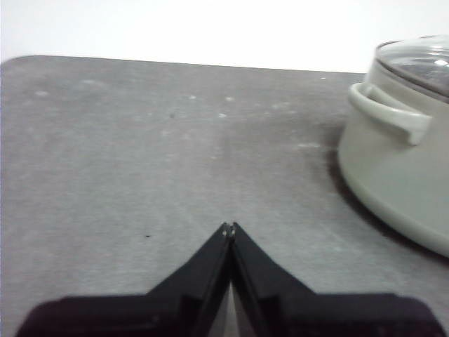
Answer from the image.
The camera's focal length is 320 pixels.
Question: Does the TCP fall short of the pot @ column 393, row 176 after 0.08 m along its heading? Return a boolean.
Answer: true

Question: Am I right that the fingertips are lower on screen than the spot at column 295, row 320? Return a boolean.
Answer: false

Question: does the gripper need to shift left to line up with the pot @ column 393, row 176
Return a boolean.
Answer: false

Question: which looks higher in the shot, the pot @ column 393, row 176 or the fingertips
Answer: the pot @ column 393, row 176

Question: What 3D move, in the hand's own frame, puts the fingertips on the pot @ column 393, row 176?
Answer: right 0.137 m, down 0.028 m, forward 0.134 m

